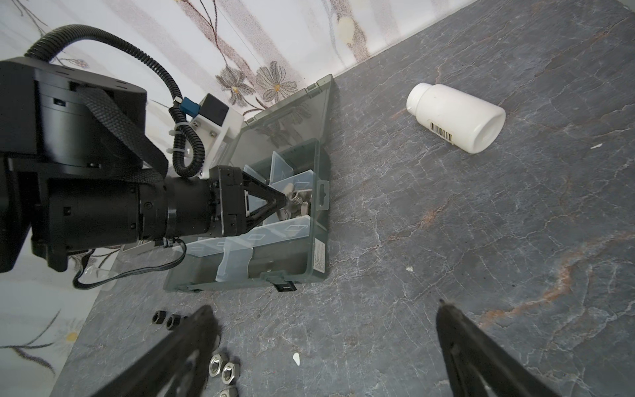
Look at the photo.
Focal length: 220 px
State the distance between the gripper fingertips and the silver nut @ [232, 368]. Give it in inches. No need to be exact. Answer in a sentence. The separation between the fingertips and the silver nut @ [232, 368] measures 11in.
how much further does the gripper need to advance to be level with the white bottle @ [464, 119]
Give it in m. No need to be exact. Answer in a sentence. The white bottle @ [464, 119] lies ahead of the gripper tips, along the gripper axis, by 0.18m.
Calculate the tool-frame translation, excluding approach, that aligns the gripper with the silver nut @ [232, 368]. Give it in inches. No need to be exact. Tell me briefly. Go 5in to the left and 9in down.
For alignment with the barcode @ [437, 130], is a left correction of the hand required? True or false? False.
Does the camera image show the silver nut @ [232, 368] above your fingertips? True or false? False.
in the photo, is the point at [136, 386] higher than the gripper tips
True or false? False.
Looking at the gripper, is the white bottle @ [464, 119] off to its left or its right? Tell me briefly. Measured against the claw, the white bottle @ [464, 119] lies right.
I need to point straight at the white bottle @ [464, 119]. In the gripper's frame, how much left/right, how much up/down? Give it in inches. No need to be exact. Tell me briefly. Move the gripper 6in to the right and 2in up.
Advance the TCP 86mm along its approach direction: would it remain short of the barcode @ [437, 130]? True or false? True.
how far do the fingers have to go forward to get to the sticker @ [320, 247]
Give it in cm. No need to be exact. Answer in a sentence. Looking down the gripper's axis, the fingertips are behind the sticker @ [320, 247] by 16cm.
